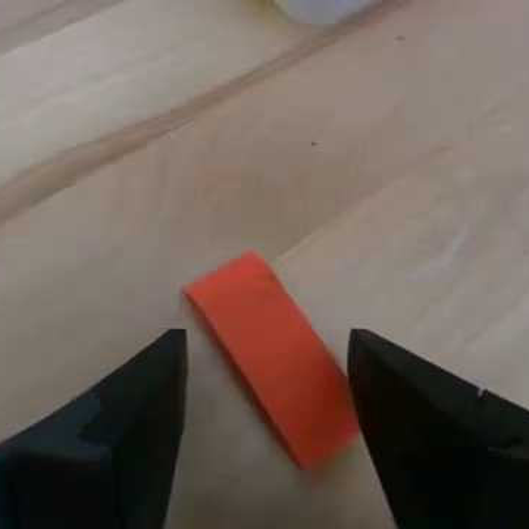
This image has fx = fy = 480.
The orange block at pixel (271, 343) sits 3 millimeters from the gripper's fingertips.
